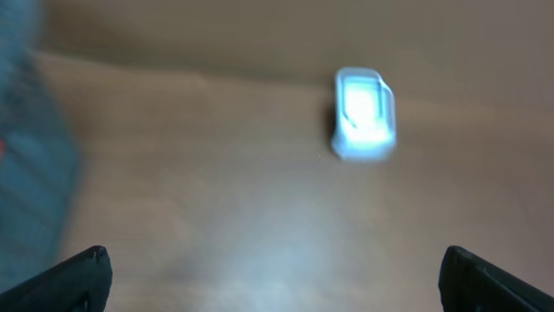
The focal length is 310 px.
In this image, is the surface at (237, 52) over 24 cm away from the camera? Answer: yes
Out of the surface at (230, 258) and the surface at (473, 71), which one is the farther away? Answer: surface at (473, 71)
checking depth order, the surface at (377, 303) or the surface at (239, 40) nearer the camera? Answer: surface at (377, 303)
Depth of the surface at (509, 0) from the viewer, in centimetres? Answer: 49.1
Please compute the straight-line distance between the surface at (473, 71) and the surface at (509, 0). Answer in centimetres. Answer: 16.3
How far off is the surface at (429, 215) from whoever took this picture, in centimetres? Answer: 53.8
